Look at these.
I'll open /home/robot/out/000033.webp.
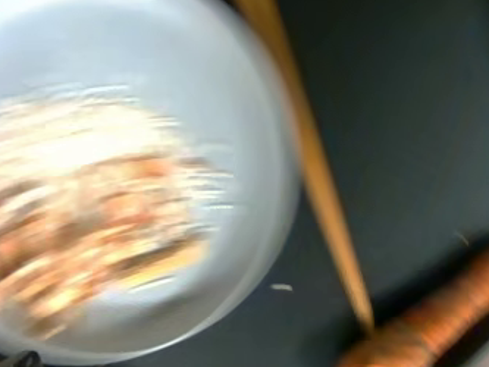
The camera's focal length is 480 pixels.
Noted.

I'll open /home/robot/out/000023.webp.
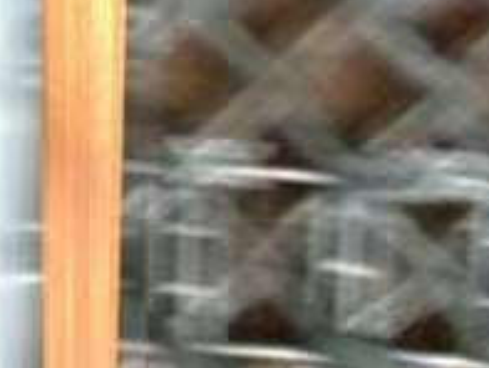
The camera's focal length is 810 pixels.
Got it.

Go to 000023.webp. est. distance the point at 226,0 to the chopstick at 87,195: 0.19 m
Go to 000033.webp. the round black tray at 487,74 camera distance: 0.25 m
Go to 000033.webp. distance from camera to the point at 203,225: 0.25 m
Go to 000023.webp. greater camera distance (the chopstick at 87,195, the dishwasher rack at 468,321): The dishwasher rack
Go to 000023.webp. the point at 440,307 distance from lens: 0.27 m
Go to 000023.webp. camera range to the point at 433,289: 0.27 m
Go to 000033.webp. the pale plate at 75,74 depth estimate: 0.24 m
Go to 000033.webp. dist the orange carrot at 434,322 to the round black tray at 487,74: 0.14 m
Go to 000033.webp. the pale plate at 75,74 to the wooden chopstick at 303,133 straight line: 0.12 m
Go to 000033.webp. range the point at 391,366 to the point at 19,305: 0.19 m
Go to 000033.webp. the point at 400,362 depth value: 0.23 m
